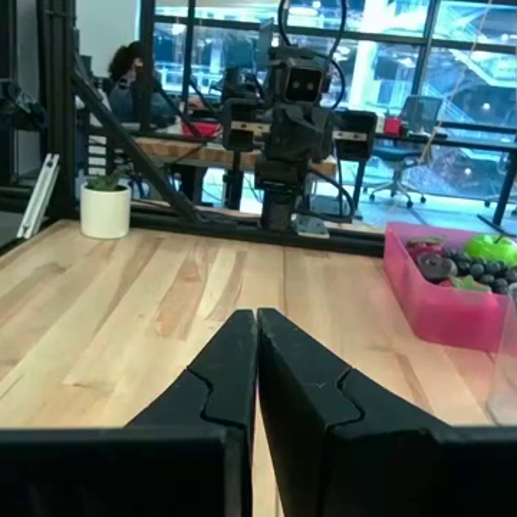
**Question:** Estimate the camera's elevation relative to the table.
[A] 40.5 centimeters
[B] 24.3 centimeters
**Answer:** B

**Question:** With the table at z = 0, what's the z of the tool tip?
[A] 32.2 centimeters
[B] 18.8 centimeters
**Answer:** B

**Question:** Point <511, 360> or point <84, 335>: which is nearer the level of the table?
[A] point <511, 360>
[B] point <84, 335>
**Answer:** B

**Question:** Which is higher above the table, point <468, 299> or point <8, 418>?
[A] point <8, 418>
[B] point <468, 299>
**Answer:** B

